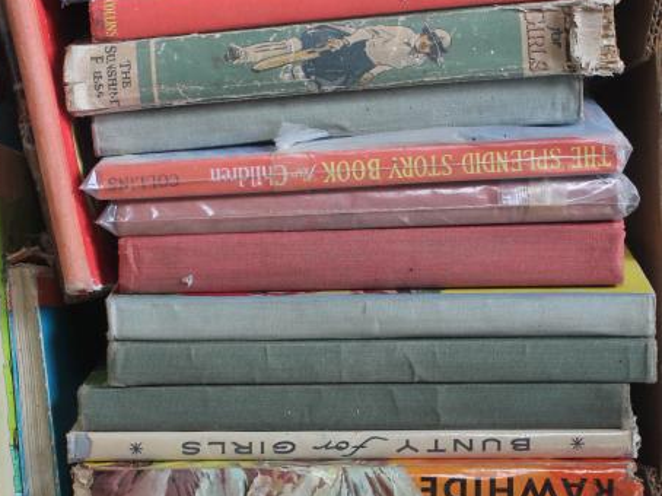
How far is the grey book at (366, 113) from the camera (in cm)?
63.7
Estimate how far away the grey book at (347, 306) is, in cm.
64.1
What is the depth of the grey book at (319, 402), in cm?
65.6
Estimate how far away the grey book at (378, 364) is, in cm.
64.6
